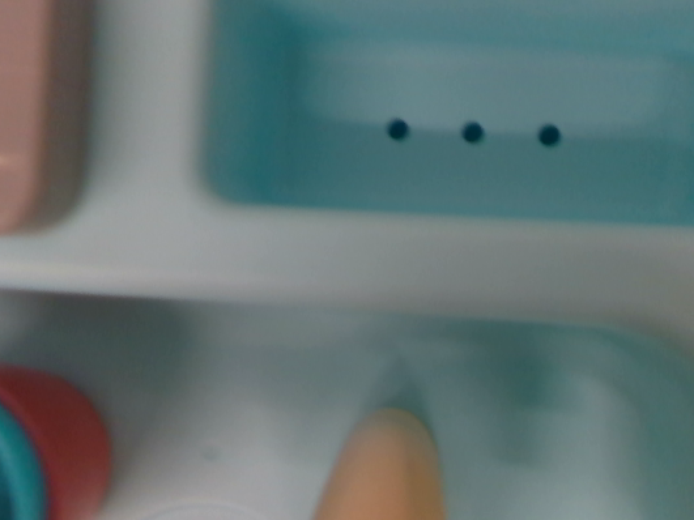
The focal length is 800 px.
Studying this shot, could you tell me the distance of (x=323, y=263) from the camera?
0.430 ft

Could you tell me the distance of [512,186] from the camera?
16.9 centimetres

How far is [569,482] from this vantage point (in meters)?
0.19

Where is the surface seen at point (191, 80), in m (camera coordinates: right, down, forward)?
(-0.025, -0.029, 0.133)

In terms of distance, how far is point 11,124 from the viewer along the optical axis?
12.0 centimetres

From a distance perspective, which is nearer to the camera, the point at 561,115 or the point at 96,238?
the point at 96,238

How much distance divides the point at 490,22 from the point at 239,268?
68 millimetres

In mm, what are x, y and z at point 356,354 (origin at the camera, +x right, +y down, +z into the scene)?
(2, 23, 194)

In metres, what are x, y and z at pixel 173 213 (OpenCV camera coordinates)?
(-0.028, -0.008, 0.132)

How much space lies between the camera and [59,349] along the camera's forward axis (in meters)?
0.20

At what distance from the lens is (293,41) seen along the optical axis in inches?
6.39

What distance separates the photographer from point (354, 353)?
0.19 m

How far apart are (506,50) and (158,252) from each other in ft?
0.27

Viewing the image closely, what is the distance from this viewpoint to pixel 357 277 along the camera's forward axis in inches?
5.15

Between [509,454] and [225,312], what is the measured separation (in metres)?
0.08

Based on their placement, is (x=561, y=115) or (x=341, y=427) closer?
(x=561, y=115)

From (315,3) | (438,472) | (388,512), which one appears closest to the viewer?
(388,512)

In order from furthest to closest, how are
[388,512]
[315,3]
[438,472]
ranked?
[438,472]
[315,3]
[388,512]

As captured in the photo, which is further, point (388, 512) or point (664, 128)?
point (664, 128)

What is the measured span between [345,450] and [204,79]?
0.293 ft

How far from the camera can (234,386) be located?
0.20 metres

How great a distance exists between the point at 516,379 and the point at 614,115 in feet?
0.21

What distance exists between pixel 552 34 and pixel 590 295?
57 millimetres
